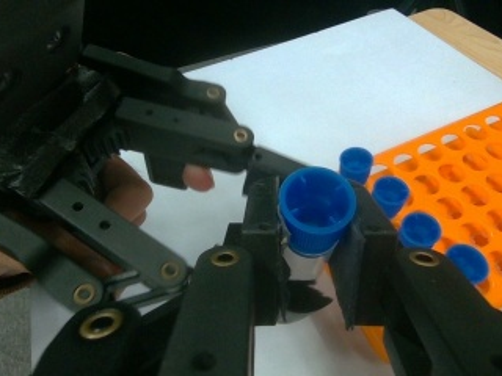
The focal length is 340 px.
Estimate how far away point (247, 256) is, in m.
0.067
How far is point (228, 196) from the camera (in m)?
0.305
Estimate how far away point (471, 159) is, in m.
0.253
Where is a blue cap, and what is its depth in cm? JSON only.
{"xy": [316, 199], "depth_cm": 9.5}
